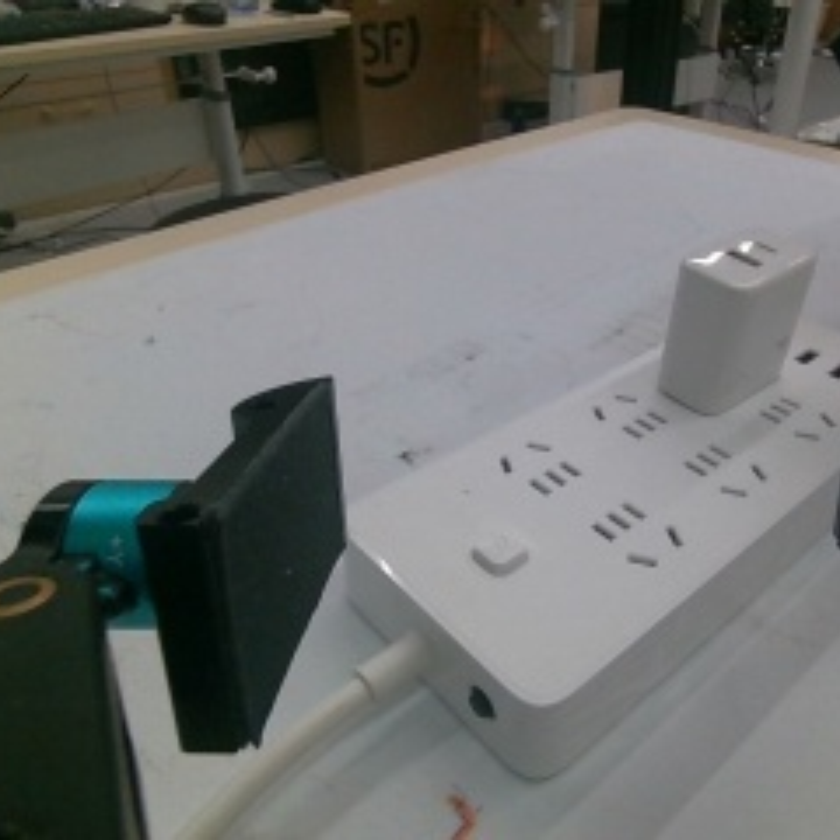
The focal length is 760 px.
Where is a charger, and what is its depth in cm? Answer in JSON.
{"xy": [733, 323], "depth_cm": 23.7}
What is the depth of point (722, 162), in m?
0.608
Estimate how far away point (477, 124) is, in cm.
297.7
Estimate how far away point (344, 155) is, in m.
2.783
